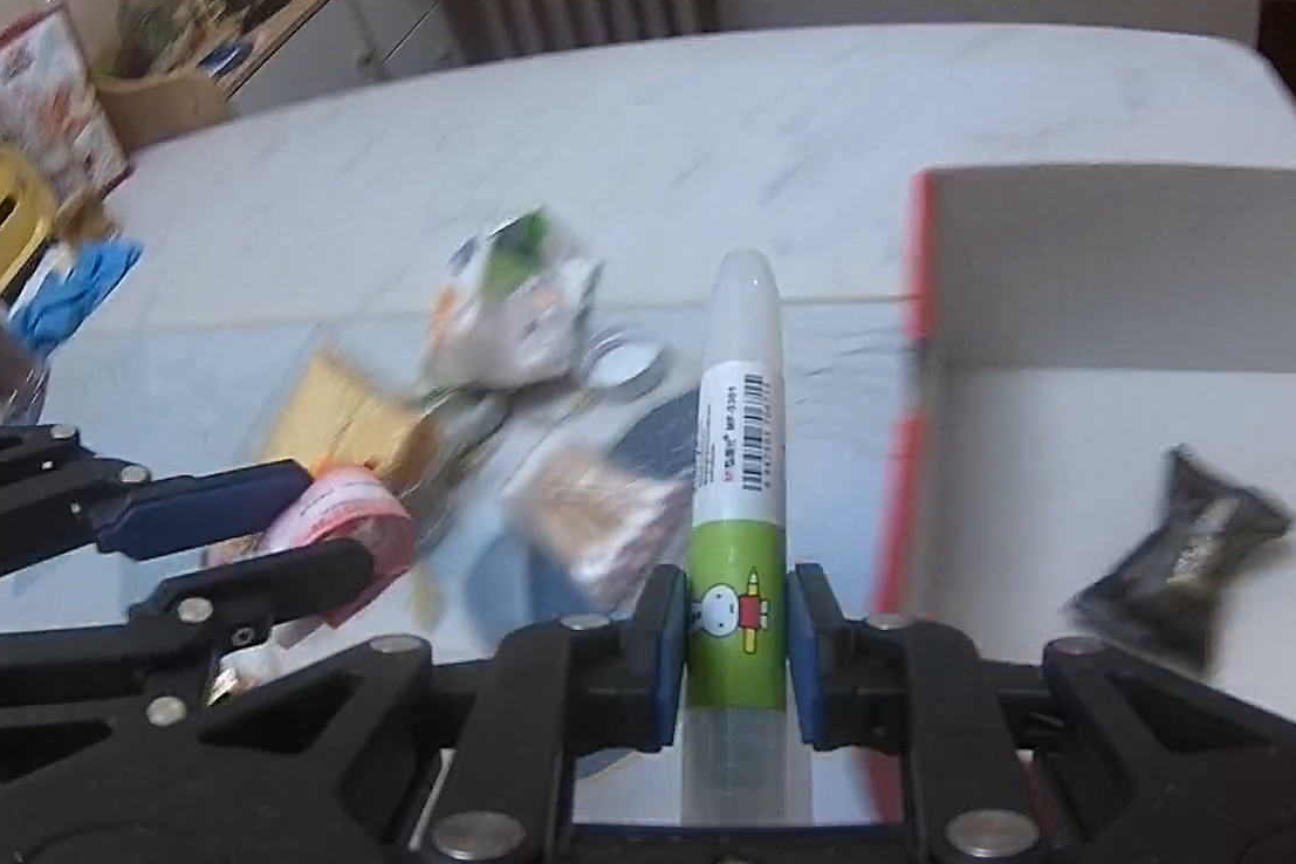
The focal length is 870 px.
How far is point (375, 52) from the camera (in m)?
1.068
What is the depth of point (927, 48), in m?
0.569
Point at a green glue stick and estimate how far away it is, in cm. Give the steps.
Pixel: (734, 635)
Opposite edges: (691, 537), (783, 537)
Apparent size = 783 - 691 = 92 px
True size: about 1.5 cm
Depth = focal length * true size / apparent size = 870 * 1.5 / 92 = 14.2 cm
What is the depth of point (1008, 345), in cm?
35.8
